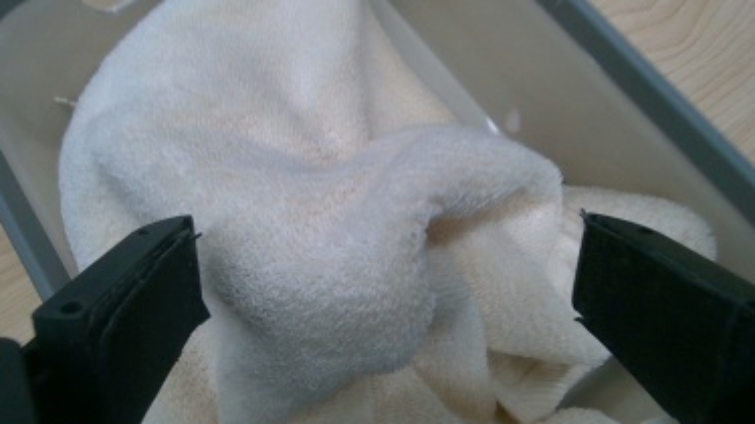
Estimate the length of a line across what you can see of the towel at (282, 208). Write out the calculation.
Real span ≈ 20.2 cm
Edge pixels: (63, 208), (683, 208)
Apparent span = 683 - 63 = 620 px
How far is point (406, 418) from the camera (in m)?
0.127
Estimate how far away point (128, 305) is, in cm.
6.6
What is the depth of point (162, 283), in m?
0.076
